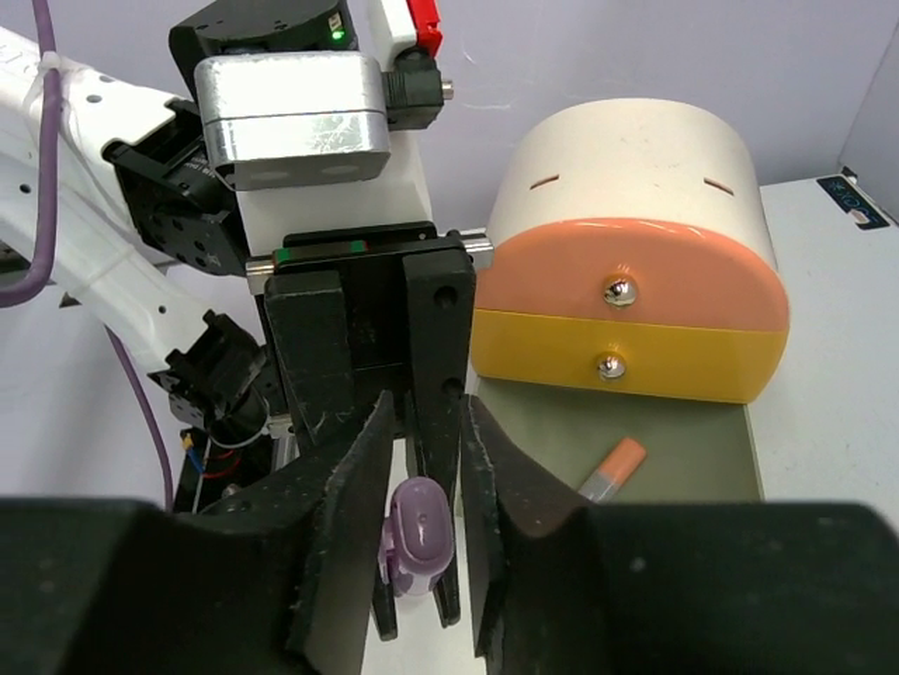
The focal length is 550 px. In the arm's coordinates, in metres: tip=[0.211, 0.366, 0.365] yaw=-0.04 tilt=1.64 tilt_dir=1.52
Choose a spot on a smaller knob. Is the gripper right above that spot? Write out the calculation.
Smaller knob: pixel (610, 366)
Spot straight below the gripper: (445, 486)
Error right in the picture ≈ 0.101 m
Error up in the picture ≈ 0.175 m
Picture right, in the arm's axes = (cos(yaw), sin(yaw)) = (cos(-0.04), sin(-0.04)) = (0.999, -0.040)
Picture up, in the arm's axes = (-sin(yaw), cos(yaw)) = (0.040, 0.999)
Move = error right · picture right + error up · picture up = 0.101 · (0.999, -0.040) + 0.175 · (0.040, 0.999) = (0.108, 0.171) m
Goal = tip + move = (0.211, 0.366) + (0.108, 0.171) = (0.319, 0.537) m
Distance to move = √(0.108² + 0.171²) = 0.202 m
Lined up (within 0.02 m)? 0.202 ≥ 0.02, so no
